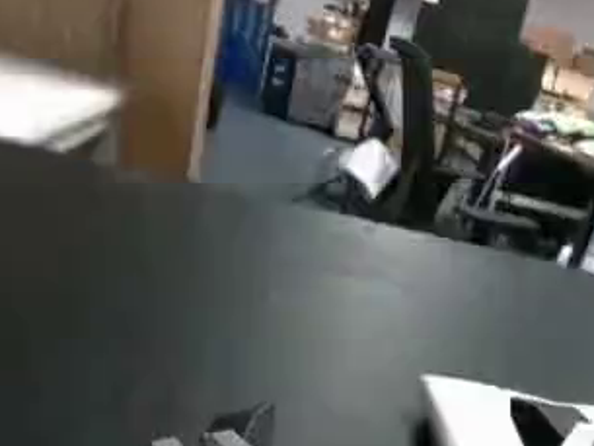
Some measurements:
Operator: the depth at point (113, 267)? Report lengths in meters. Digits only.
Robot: 0.41
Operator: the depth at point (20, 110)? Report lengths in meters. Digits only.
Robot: 0.81
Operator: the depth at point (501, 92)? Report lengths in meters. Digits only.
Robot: 2.48
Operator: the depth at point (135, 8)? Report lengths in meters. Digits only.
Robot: 1.27
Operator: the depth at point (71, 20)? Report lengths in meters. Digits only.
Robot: 1.33
